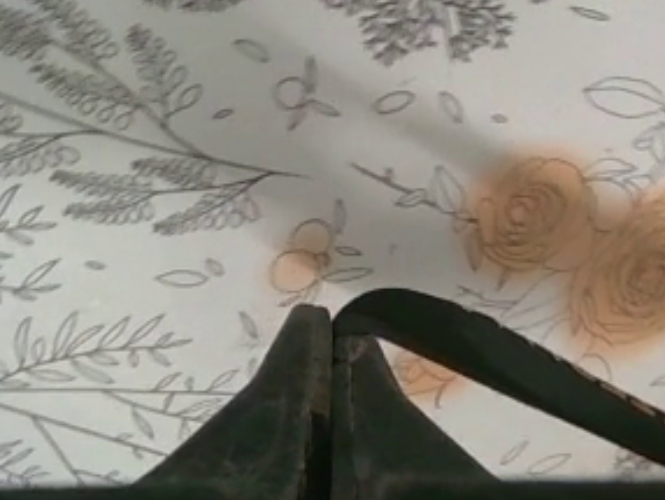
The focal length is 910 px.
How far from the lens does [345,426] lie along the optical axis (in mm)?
96

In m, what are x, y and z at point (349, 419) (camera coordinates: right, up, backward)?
(0.002, -0.018, -0.098)

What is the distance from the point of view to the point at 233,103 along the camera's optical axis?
15.5cm

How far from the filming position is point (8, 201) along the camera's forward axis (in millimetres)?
149

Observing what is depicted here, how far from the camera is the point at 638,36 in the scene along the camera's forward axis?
0.589ft

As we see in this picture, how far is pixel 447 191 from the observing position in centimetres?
18.1

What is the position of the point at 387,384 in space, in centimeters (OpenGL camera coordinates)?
(0.6, -1.6, -10.9)

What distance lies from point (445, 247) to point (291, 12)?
0.062 meters

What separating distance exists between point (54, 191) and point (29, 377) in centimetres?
3.8

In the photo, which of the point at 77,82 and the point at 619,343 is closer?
the point at 77,82

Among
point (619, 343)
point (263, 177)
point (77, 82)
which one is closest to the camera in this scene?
point (77, 82)

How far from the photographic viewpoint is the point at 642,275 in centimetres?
21.5

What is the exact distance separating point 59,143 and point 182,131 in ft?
0.067

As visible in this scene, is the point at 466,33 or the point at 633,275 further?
the point at 633,275

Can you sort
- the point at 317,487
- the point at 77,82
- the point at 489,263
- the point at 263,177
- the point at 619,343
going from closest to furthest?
the point at 317,487, the point at 77,82, the point at 263,177, the point at 489,263, the point at 619,343

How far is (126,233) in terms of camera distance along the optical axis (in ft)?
0.524

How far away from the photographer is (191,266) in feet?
0.551

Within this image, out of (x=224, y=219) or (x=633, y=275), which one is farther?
(x=633, y=275)

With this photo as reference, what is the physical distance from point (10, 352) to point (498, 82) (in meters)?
0.103

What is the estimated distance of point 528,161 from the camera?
0.608 ft

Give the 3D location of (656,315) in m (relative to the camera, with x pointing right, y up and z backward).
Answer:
(0.079, -0.016, -0.224)
